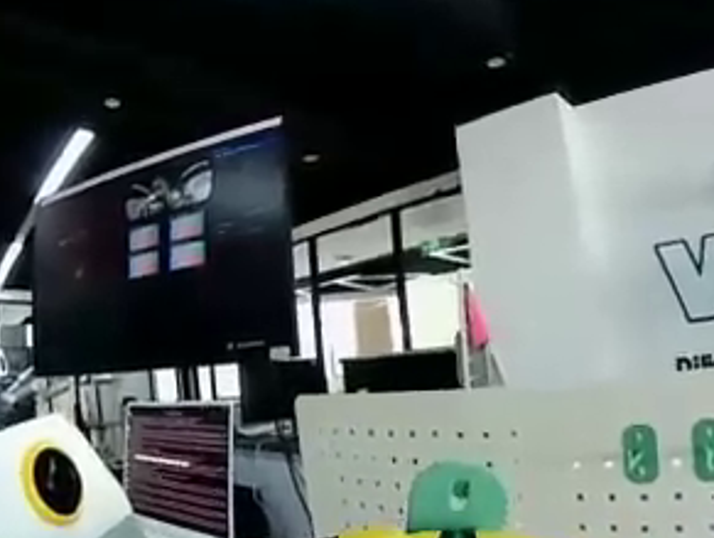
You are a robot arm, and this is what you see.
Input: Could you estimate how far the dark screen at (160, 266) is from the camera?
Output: 0.79 metres
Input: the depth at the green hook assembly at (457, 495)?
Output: 0.12 metres
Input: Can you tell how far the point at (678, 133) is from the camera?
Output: 2.45 metres
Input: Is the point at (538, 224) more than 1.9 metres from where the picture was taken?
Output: yep
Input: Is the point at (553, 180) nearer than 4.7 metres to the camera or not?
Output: yep
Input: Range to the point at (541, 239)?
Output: 2.75 metres
